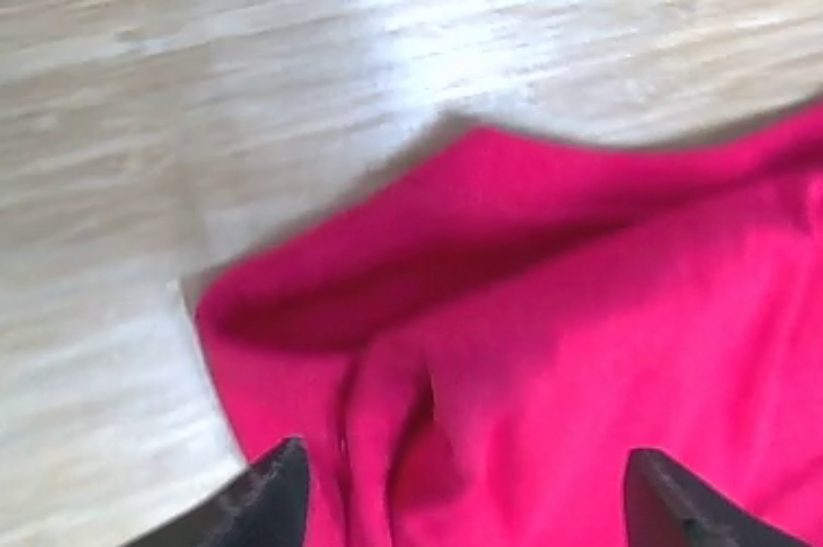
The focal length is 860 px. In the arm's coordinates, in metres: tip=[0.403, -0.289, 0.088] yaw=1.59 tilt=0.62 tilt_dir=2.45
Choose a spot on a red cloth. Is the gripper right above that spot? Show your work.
Red cloth: pixel (789, 307)
Spot straight below the gripper: (376, 351)
Offset right in the picture ≈ 0.114 m
Offset up in the picture ≈ -0.005 m (as if seen from straight overhead; perspective puts the point's pixel above the landing spot)
Picture right, in the arm's axes = (cos(yaw), sin(yaw)) = (cos(1.59), sin(1.59)) = (-0.019, 1.000)
Picture up, in the arm's axes = (-sin(yaw), cos(yaw)) = (-1.000, -0.019)
Move = offset right × picture right + offset up × picture up = 0.114 × (-0.019, 1.000) + (-0.005) × (-1.000, -0.019) = (0.003, 0.114) m
New position = tip + move = (0.403, -0.289) + (0.003, 0.114) = (0.406, -0.175) m
Distance to move = √(0.003² + 0.114²) = 0.114 m
Lined up (within 0.02 m)? 0.114 ≥ 0.02, so no
